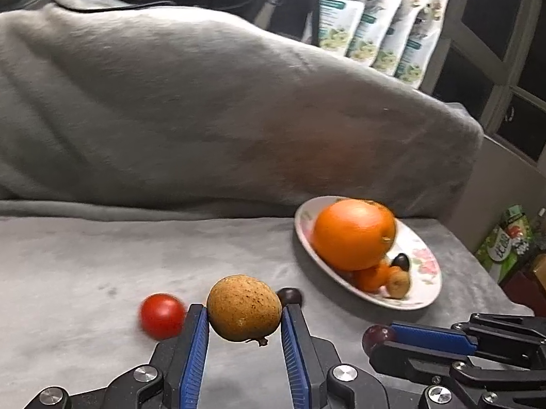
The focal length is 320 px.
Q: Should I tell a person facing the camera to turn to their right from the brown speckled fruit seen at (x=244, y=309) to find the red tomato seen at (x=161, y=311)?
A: yes
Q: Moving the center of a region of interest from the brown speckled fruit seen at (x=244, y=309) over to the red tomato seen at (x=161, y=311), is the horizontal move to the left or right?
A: left
